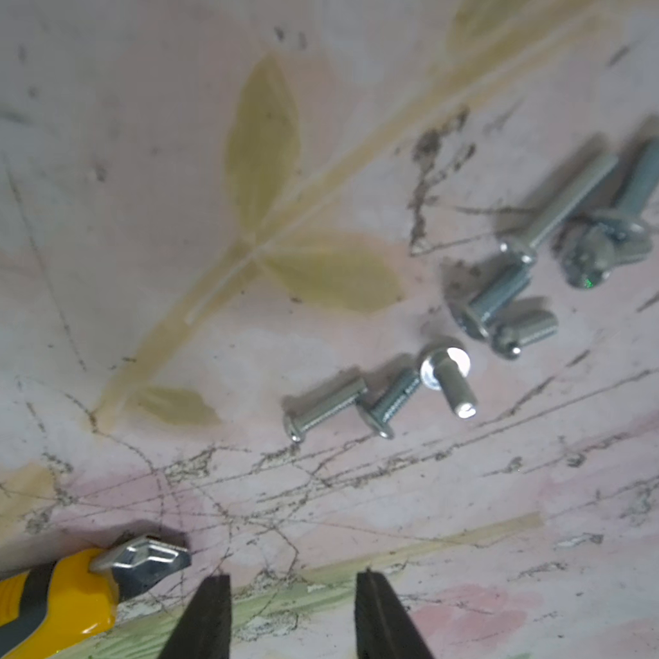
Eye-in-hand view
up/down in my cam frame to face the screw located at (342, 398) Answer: up
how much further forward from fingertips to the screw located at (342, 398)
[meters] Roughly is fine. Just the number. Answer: 0.03
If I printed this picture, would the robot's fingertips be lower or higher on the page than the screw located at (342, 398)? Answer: lower
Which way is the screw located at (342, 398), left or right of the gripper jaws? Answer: right
